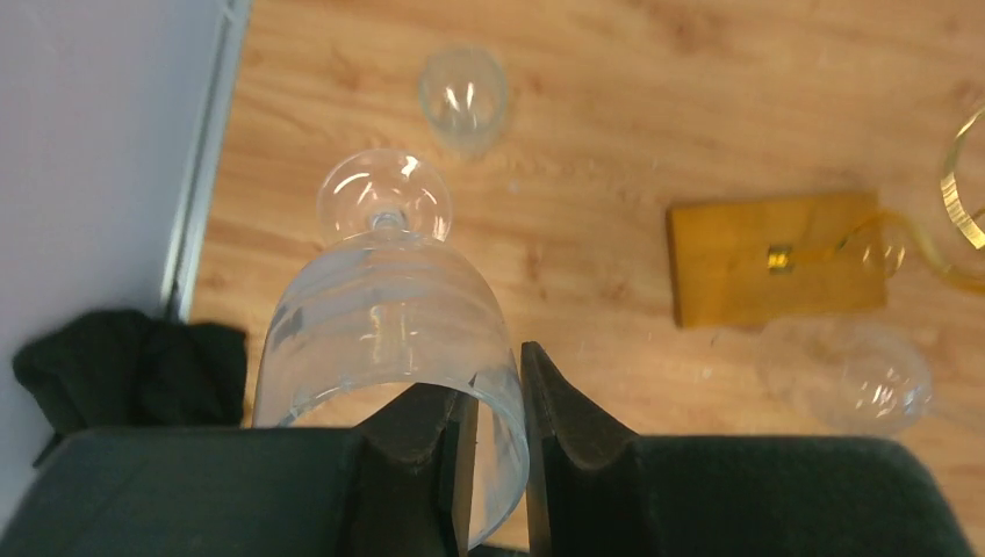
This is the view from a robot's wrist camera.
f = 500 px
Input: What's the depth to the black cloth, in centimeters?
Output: 42.0 cm
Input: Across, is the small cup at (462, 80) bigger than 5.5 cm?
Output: yes
